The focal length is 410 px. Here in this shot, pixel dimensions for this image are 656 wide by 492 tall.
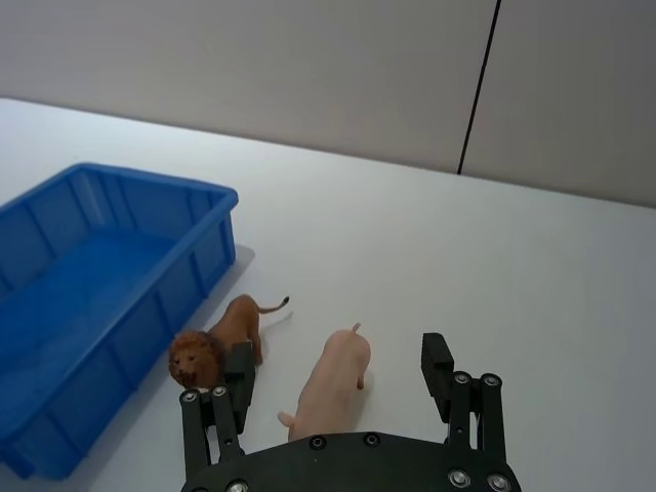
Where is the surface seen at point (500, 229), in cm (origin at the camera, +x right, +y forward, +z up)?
(18.6, 42.6, 1.8)

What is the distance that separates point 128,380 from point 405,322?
20.8cm

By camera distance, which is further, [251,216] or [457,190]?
[457,190]

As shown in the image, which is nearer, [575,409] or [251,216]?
[575,409]

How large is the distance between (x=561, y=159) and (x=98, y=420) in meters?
0.517

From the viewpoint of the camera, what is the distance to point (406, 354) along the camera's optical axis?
0.305m

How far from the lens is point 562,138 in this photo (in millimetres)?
456

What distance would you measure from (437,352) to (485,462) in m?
0.062

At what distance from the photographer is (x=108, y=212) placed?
411mm

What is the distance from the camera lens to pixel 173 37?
556 millimetres

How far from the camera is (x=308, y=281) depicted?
36.7 cm

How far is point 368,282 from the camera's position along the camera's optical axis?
1.200 ft

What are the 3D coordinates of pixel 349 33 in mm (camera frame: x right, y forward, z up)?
(28, 475, 253)

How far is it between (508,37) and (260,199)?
0.320 m

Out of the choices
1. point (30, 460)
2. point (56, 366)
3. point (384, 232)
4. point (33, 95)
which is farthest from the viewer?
point (33, 95)

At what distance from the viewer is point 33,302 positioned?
0.336m

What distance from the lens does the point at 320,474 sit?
0.102 meters

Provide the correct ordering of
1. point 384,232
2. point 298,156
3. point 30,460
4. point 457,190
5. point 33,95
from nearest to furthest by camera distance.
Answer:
point 30,460 → point 384,232 → point 457,190 → point 298,156 → point 33,95

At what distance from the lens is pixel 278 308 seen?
326mm

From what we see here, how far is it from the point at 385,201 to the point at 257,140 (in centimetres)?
23.1

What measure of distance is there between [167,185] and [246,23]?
0.275m

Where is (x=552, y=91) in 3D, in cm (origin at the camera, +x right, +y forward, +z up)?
(24.6, 43.2, 16.7)
